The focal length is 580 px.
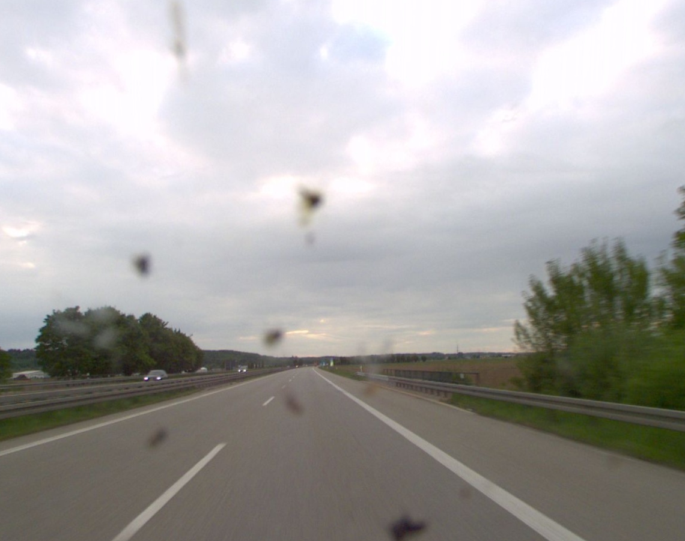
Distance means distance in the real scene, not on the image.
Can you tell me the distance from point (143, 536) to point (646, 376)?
13.6 metres

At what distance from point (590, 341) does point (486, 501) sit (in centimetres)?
1276

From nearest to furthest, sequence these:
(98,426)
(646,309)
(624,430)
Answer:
(624,430) → (98,426) → (646,309)

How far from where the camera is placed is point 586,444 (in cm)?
1091

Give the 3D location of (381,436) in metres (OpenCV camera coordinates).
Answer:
(0.81, 3.52, 12.18)

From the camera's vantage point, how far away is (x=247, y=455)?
9563 millimetres

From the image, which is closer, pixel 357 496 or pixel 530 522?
pixel 530 522

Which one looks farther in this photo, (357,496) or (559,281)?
(559,281)

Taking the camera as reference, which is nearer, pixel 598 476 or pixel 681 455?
pixel 598 476

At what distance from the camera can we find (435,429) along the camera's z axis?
13.6m

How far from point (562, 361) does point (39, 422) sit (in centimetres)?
1633

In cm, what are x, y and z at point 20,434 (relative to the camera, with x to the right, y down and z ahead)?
(-736, 365, 1236)

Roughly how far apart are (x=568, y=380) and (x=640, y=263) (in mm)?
9856

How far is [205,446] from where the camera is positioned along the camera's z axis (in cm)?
1075

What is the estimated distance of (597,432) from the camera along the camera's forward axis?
1196 centimetres

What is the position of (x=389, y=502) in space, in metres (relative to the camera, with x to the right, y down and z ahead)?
(0.51, 2.53, 6.18)

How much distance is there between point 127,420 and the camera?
640 inches

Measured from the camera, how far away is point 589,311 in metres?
25.4

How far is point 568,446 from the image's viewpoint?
1066cm

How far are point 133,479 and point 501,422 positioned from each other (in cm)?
1057

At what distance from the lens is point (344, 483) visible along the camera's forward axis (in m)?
7.24

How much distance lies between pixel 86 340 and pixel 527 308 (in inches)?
2399

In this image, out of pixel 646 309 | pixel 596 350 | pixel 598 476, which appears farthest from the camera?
pixel 646 309
